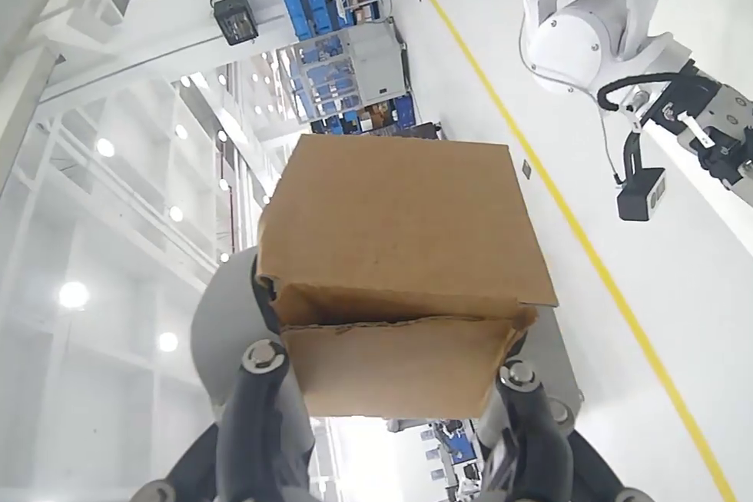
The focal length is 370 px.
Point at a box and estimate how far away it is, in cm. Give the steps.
Position in the image: (399, 254)
Endpoints: (258, 273), (550, 281)
Apparent span = √((550 - 258)² + (281 - 273)²) = 292 px
Physical span ≈ 7.9 cm
Distance from the camera = focal length · physical span / apparent span = 370 · 7.9 / 292 = 10.0 cm
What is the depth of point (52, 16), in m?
4.923
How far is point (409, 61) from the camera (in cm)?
571.7
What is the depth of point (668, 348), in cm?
175.5
